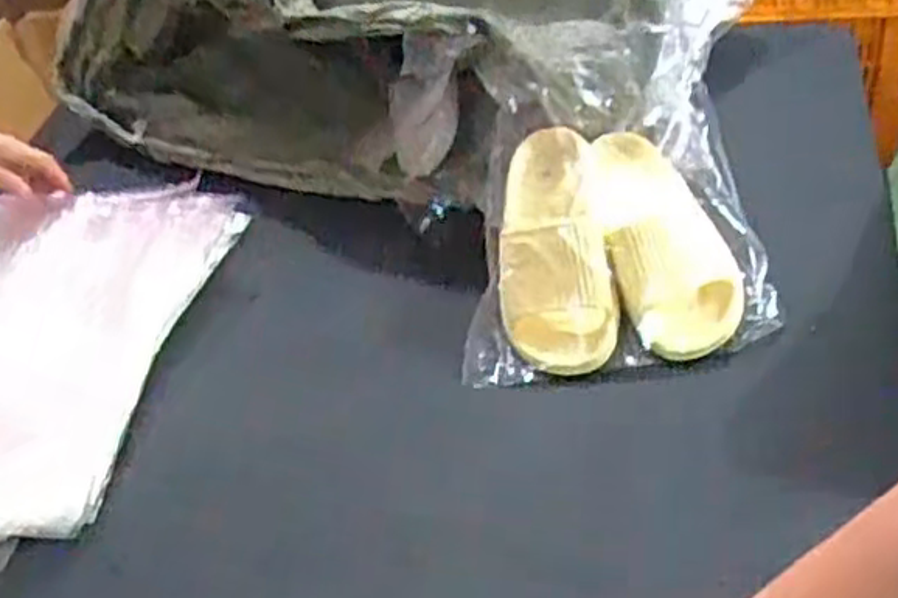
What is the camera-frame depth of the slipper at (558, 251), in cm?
85.0
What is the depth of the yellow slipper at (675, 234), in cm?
85.8
